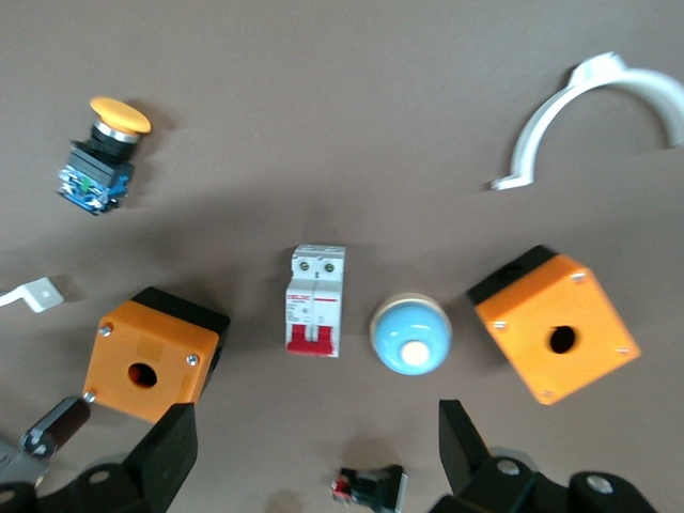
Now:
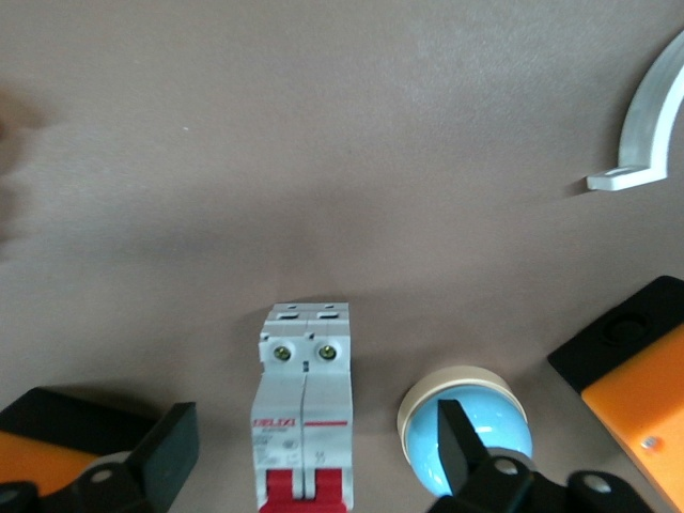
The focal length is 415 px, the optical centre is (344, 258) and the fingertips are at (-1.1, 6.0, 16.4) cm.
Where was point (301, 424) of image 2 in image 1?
[313, 299]
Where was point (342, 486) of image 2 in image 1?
[331, 336]
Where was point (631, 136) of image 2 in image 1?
[515, 157]
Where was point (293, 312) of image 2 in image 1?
[311, 248]
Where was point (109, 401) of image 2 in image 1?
[193, 299]
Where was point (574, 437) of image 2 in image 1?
[482, 345]
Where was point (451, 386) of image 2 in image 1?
[403, 302]
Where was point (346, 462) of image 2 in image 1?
[335, 323]
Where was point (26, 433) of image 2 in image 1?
[152, 306]
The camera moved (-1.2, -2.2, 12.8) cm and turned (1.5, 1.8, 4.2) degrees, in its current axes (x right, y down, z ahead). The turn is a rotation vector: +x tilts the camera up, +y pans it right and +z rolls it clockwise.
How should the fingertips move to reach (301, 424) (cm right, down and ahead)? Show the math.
Same point in image 1: (313, 299)
Lens distortion: small
With the camera's turn undone = (313, 299) rotated by (-1.5, -1.8, -4.2) degrees = (303, 313)
Shift in y = 313 - 424 = -111 px
Pixels from centre = 313 - 258 = 55 px
Depth = (focal length * move down - pixels from centre * move ahead) / shift = (415 * (-2.2) - 55 * 12.8) / (-111) = (-913 - 704) / (-111) = -1617 / (-111) = 14.6 cm
Right of the camera = (x - centre x) * depth / focal length = (301 - 344) * 14.6 / 415 = -1.5 cm
Down from the camera = (y - centre y) * depth / focal length = (424 - 258) * 14.6 / 415 = 5.8 cm
Offset = (right, down, depth) - fingertips = (-1.5, 5.8, 14.6) - (-1.1, 6.0, 16.4) = (-0.4, -0.2, -1.8) cm
Would the fingertips close on that exact spot? yes
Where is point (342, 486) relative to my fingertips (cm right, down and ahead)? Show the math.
Same point in image 1: (331, 336)
Lens distortion: small
With the camera's turn undone = (331, 336) rotated by (-1.5, -1.8, -4.2) degrees = (324, 349)
Shift in y = 349 - 486 = -137 px
Pixels from centre = 349 - 258 = 91 px
Depth = (focal length * move down - pixels from centre * move ahead) / shift = (415 * (-2.2) - 91 * 12.8) / (-137) = (-913 - 1164.8) / (-137) = -2077.8 / (-137) = 15.2 cm
Right of the camera = (x - centre x) * depth / focal length = (342 - 344) * 15.2 / 415 = -0.1 cm
Down from the camera = (y - centre y) * depth / focal length = (486 - 258) * 15.2 / 415 = 8.4 cm
Offset = (right, down, depth) - fingertips = (-0.1, 8.4, 15.2) - (-1.1, 6.0, 16.4) = (1.0, 2.4, -1.2) cm
Would the fingertips close on that exact spot? no
